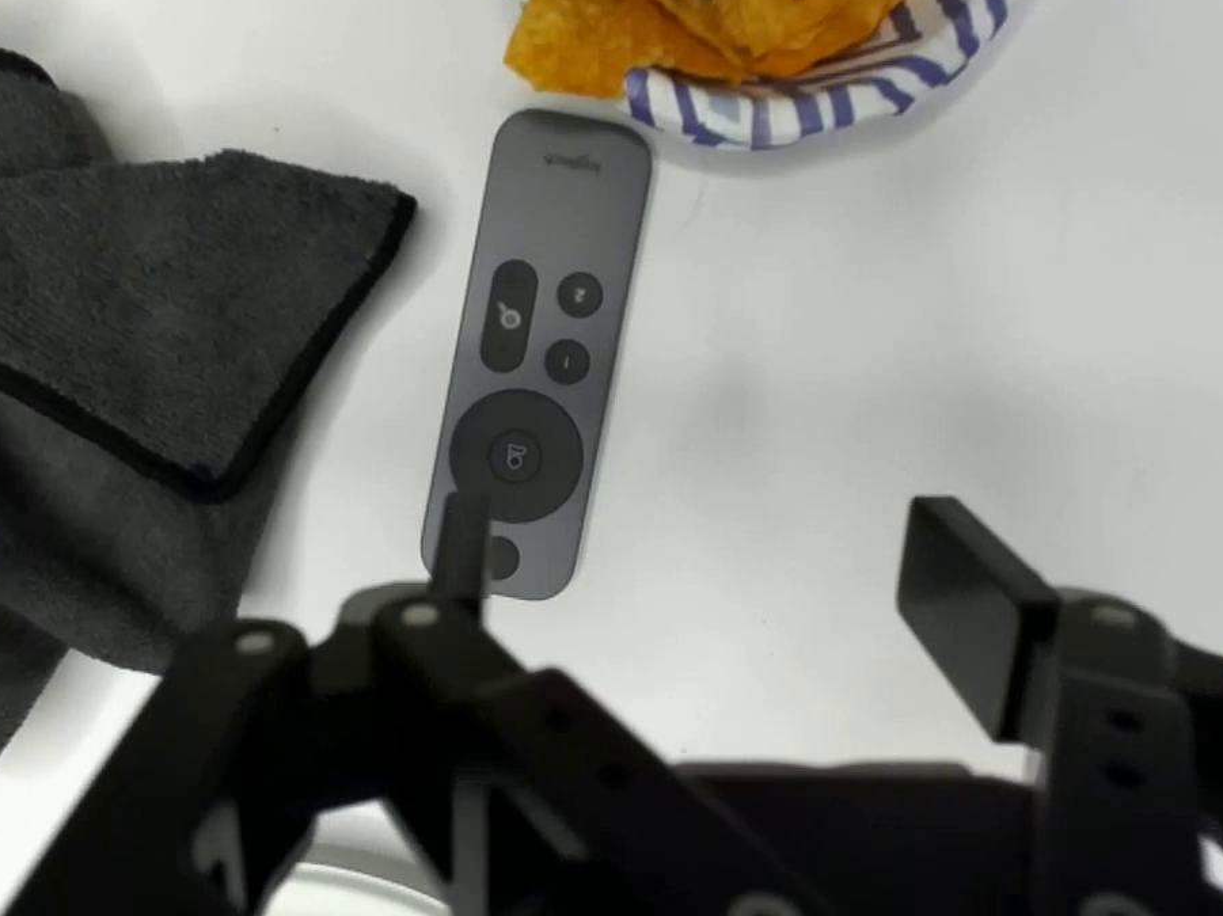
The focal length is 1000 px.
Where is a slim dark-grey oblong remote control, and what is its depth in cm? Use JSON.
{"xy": [539, 345], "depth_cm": 29.4}
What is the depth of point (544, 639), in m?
0.304
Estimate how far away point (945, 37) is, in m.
0.254
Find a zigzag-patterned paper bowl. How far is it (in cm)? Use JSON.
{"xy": [779, 113], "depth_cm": 25.4}
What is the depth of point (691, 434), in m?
0.298
